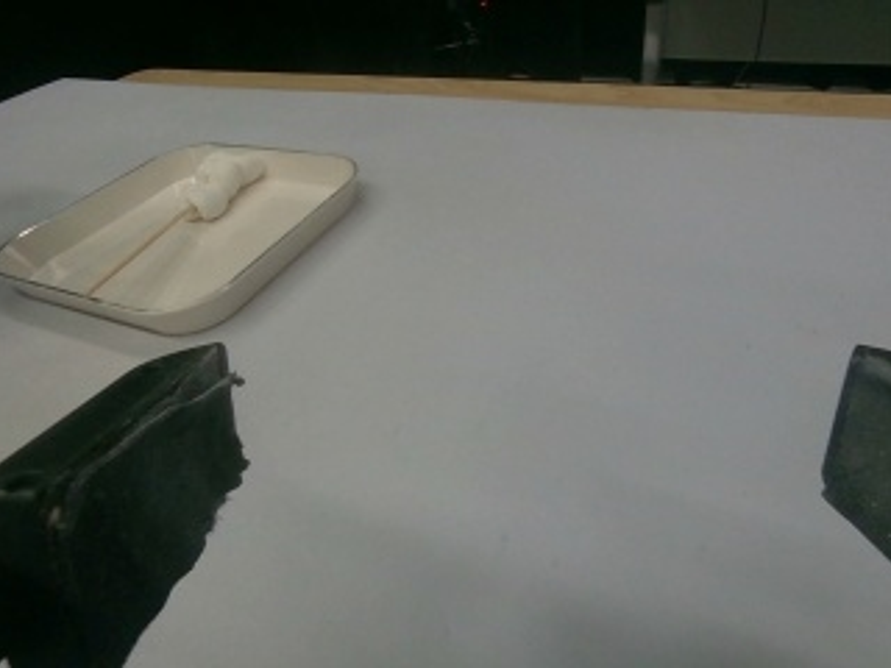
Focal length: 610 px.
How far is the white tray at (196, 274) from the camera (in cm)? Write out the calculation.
Actual size ≈ 15.7 cm
Opposite edges: (71, 305), (335, 156)
Apparent size = √((335 − 71)² + (305 − 156)²) = 303 px
Distance = focal length × actual size / apparent size = 610 × 15.7 / 303 = 31.6 cm
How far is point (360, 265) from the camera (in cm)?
29.1
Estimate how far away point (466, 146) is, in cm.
38.4
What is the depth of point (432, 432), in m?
0.207
